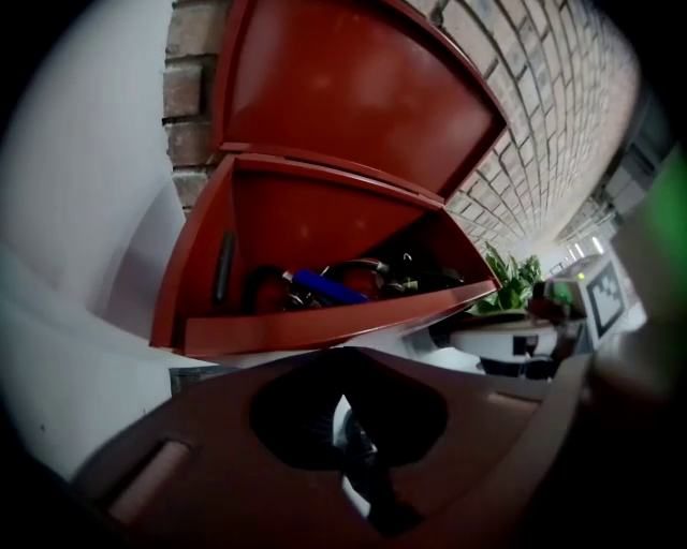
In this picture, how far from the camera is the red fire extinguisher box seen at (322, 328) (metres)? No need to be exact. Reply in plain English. The distance from the camera to the red fire extinguisher box seen at (322, 328) is 0.07 metres.
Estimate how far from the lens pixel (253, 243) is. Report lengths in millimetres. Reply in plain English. Relative to the camera, pixel (253, 243) sits at a depth of 239 millimetres.
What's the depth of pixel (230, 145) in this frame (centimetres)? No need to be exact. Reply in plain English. Pixel (230, 145) lies at roughly 12 centimetres from the camera.
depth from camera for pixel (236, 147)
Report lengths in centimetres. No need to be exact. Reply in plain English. The camera sees pixel (236, 147) at a depth of 13 centimetres.
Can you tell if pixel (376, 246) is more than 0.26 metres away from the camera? yes
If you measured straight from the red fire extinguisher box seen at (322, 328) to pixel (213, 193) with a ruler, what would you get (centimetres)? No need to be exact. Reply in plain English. Measured in 3D, the distance from the red fire extinguisher box seen at (322, 328) to pixel (213, 193) is 12 centimetres.
